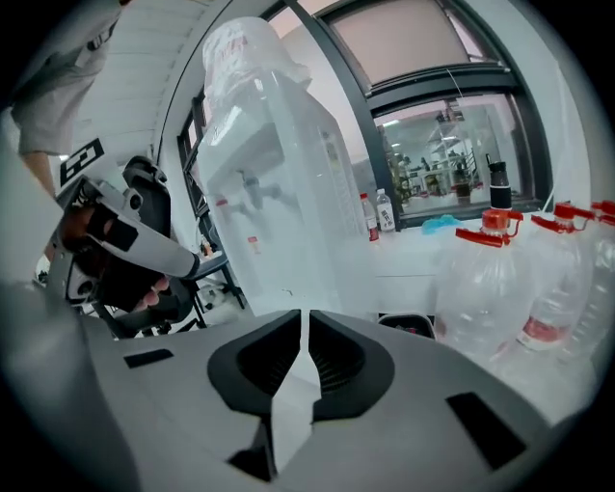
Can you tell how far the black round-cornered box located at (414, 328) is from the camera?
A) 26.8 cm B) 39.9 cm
B
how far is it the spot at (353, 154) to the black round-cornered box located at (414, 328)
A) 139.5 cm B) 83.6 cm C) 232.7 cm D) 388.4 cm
B
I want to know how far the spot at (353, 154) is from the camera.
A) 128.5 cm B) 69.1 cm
B
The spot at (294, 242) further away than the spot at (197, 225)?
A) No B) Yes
A
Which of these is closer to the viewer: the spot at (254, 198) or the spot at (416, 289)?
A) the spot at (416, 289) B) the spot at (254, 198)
B
